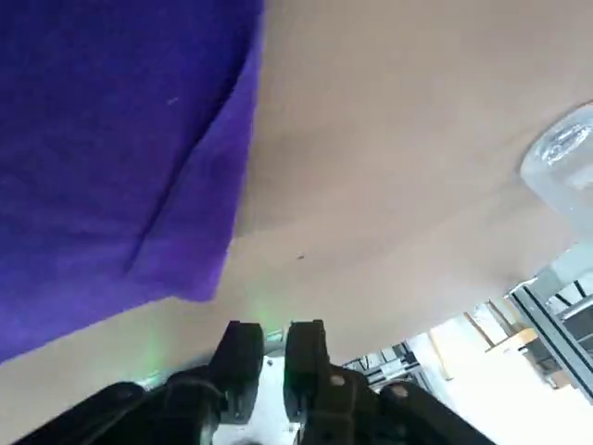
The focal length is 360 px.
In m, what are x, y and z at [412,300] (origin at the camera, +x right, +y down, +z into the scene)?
(0.171, 0.112, 0.539)

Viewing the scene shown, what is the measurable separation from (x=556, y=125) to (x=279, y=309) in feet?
0.955

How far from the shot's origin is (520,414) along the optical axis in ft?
10.120

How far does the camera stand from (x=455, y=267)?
0.488 meters

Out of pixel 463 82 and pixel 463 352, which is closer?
pixel 463 82

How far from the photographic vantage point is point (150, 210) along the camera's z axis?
0.630 feet

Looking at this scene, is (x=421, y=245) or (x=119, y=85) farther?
(x=421, y=245)

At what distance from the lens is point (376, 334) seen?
62.0cm

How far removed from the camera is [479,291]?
26.02 inches

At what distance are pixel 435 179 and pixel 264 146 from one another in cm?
15.8

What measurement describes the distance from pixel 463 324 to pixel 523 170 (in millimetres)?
3512

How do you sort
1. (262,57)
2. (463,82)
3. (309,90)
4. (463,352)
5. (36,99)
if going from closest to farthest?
(36,99), (262,57), (309,90), (463,82), (463,352)

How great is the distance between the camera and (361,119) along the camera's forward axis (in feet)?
0.661

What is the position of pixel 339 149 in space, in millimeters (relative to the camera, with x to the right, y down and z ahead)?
(24, -46, 214)

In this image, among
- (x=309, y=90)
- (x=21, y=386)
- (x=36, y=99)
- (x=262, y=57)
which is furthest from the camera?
(x=21, y=386)

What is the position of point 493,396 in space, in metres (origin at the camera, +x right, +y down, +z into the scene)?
(1.746, 1.531, 3.197)

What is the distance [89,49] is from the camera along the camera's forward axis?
0.404 feet

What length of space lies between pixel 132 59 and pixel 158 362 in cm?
31.3

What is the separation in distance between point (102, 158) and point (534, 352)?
12.636 ft

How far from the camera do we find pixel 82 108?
0.138m

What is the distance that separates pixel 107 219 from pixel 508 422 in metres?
3.907

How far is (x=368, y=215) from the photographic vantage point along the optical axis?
0.941ft

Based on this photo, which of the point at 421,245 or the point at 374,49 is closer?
the point at 374,49
